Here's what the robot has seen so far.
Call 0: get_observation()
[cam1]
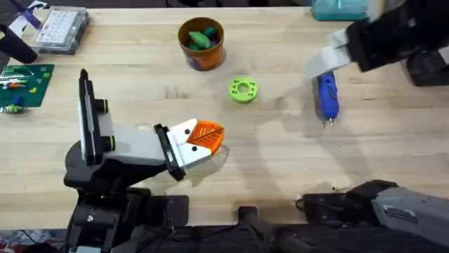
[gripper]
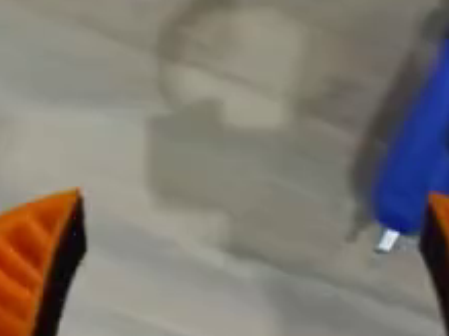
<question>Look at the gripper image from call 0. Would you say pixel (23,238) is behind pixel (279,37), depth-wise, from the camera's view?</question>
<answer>no</answer>
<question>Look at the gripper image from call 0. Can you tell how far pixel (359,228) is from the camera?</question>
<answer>42.1 centimeters</answer>
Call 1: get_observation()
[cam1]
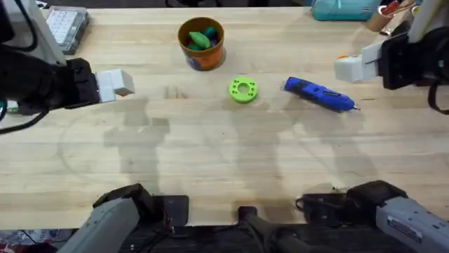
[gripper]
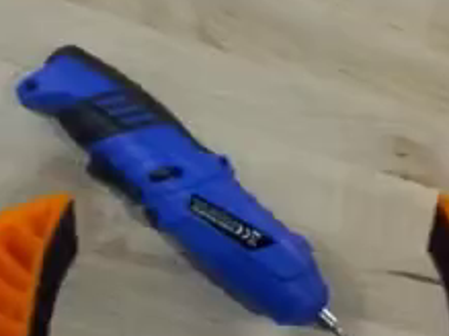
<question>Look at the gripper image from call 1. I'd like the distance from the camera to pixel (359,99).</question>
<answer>46.4 centimeters</answer>
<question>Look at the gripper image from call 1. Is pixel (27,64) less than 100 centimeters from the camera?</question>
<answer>yes</answer>
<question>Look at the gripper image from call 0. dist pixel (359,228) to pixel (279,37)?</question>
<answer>11.5 centimeters</answer>
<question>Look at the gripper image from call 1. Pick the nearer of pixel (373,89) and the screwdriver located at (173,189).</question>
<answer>the screwdriver located at (173,189)</answer>
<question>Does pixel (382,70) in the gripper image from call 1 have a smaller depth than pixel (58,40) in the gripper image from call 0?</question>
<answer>no</answer>
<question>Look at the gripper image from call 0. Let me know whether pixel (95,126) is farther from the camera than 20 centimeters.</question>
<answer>yes</answer>
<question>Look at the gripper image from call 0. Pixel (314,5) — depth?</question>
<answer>39.5 centimeters</answer>
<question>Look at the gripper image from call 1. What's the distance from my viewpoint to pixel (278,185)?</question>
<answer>44.5 centimeters</answer>
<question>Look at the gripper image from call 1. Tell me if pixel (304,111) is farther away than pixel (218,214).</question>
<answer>yes</answer>
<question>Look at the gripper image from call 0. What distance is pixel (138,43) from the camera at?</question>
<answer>40.0 centimeters</answer>
